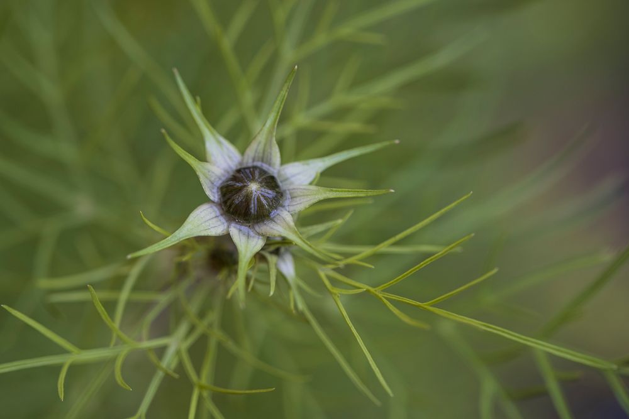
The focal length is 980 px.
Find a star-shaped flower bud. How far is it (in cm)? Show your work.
Position in the image: (255, 189)
Edge pixels: (129, 255), (391, 191)
Span in pixels = √((391 - 129)² + (255 - 191)²) = 270 px
Physical span ≈ 2.9 cm
Depth = focal length × physical span / span in pixels = 980 × 2.9 / 270 = 10.5 cm
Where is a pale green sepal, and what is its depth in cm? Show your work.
Position in the image: (320, 165)
Edge pixels: (278, 179), (397, 140)
Span in pixels = √((397 - 278)² + (179 - 140)²) = 125 px
Physical span ≈ 1.4 cm
Depth = focal length × physical span / span in pixels = 980 × 1.4 / 125 = 11.0 cm
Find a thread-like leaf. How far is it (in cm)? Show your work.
Position in the image: (404, 232)
Edge pixels: (338, 264), (470, 195)
Span in pixels = √((470 - 338)² + (264 - 195)²) = 149 px
Physical span ≈ 1.7 cm
Depth = focal length × physical span / span in pixels = 980 × 1.7 / 149 = 11.2 cm
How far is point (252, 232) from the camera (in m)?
0.105
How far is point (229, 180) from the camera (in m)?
0.108
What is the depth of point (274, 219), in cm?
10.5
